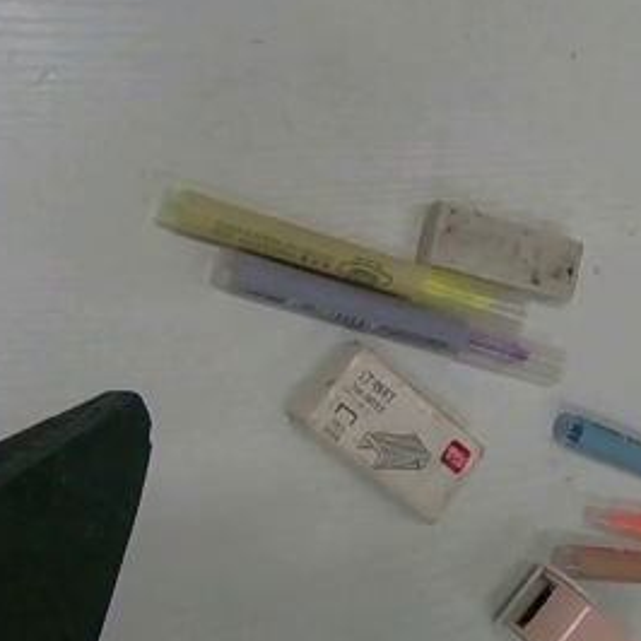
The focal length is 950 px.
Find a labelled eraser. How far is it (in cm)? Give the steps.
Location: (355, 403)
Opposite edges: (316, 372), (459, 486)
Size in the image = √((459 - 316)² + (486 - 372)²) = 183 px
Physical size ≈ 5.7 cm
Depth = focal length × physical size / size in the image = 950 × 5.7 / 183 = 29.6 cm
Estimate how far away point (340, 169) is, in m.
0.289
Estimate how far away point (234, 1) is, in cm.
27.3
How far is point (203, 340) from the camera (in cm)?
27.3
